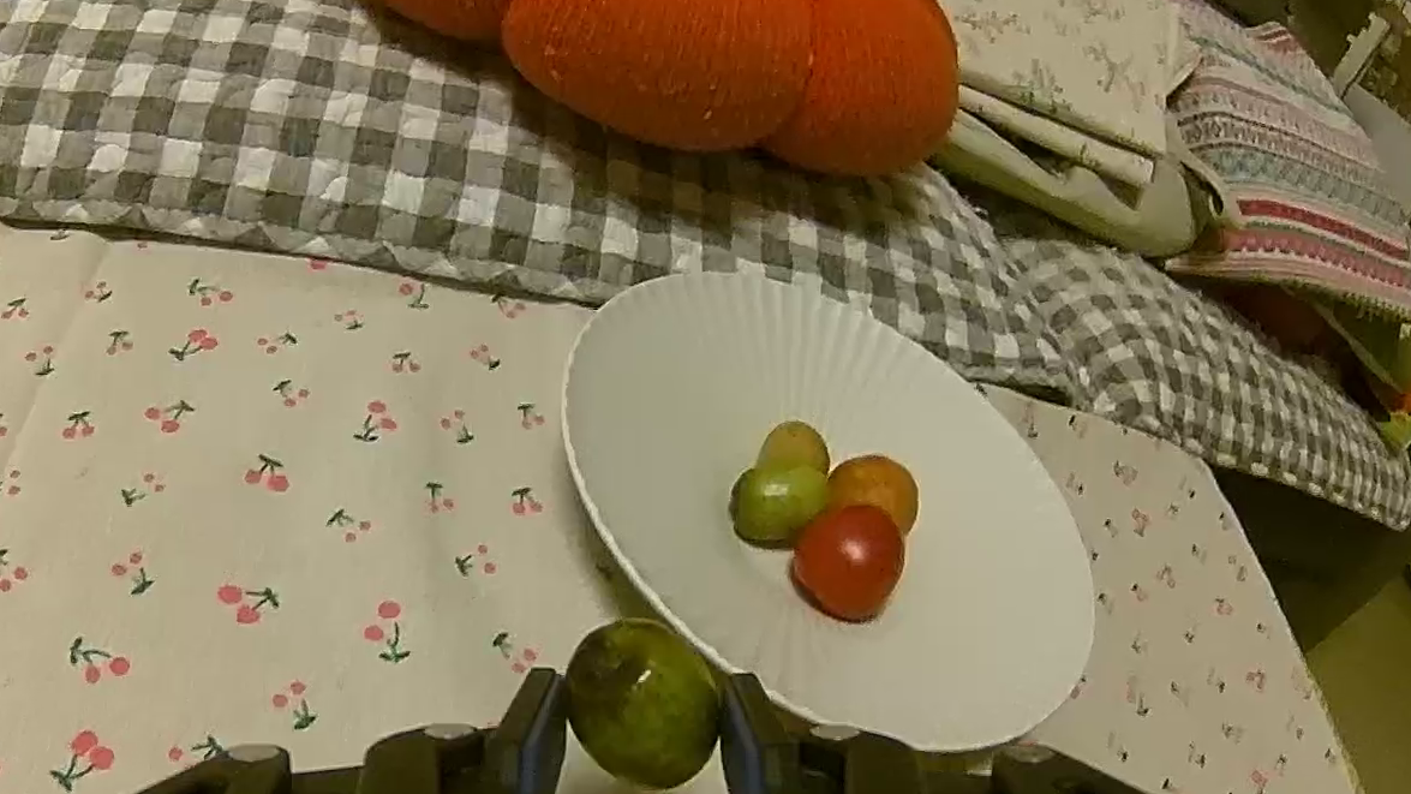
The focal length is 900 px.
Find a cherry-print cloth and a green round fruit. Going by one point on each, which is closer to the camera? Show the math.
Cherry-print cloth: at (54, 457), depth ≈ 23.7 cm
Green round fruit: at (643, 684), depth ≈ 14.8 cm
Compare the depths: 14.8 < 23.7
Answer: green round fruit
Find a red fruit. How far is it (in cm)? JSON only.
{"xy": [847, 561], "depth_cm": 29.2}
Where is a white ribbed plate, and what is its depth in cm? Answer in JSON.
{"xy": [656, 371], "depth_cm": 32.9}
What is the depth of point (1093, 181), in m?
0.56
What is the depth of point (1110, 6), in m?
0.59
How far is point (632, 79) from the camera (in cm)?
33.2
